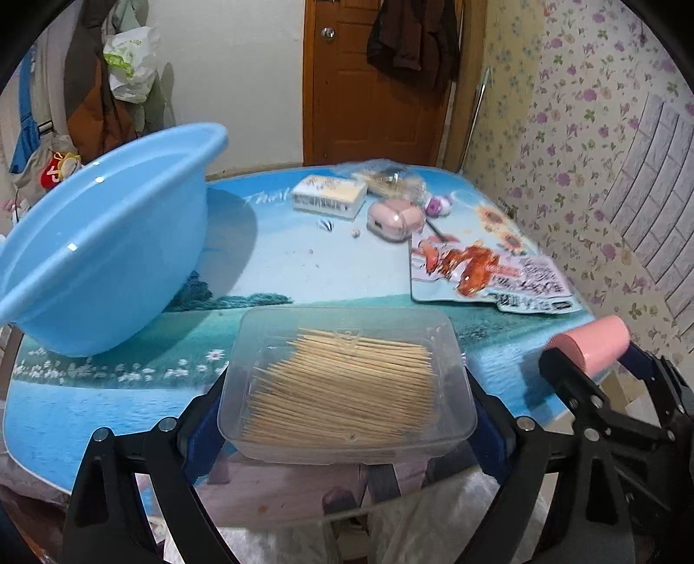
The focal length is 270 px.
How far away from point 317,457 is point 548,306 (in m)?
0.203

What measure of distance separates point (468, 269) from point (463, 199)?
0.517ft

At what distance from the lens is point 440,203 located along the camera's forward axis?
25.0 centimetres

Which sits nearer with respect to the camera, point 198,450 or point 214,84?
point 198,450

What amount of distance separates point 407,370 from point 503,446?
48mm

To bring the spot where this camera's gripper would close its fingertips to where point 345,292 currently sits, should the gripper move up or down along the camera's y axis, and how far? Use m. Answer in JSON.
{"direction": "up", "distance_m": 0.036}

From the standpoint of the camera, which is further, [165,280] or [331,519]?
[165,280]

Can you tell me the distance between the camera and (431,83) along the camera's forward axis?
41.45 inches

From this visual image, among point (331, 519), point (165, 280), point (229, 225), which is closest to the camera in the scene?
point (331, 519)

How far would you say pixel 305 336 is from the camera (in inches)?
4.23

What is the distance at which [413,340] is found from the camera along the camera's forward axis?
10.9 cm

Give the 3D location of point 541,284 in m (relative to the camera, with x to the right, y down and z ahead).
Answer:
(0.173, -0.009, 0.190)

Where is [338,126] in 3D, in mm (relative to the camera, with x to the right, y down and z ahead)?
(-41, -980, 1334)

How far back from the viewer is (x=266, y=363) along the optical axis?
9.9cm

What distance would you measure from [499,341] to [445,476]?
0.097m

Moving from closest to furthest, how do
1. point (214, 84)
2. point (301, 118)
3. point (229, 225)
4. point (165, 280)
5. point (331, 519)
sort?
point (331, 519)
point (165, 280)
point (229, 225)
point (214, 84)
point (301, 118)

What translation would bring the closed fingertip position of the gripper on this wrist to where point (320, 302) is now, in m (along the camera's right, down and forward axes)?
(-0.016, -0.030, 0.044)

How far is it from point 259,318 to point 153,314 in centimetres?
9.3

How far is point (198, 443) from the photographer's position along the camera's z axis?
6.5cm

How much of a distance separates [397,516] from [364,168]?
310mm

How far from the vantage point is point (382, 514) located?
0.092m

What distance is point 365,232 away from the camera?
0.231 metres

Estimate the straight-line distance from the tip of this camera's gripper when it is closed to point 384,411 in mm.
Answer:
44

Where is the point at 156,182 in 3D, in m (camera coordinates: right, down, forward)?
(-0.081, -0.048, 0.086)

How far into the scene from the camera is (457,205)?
0.286m

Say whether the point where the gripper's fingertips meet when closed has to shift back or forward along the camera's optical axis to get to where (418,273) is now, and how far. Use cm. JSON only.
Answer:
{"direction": "forward", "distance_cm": 5.9}

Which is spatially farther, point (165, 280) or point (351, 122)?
point (351, 122)
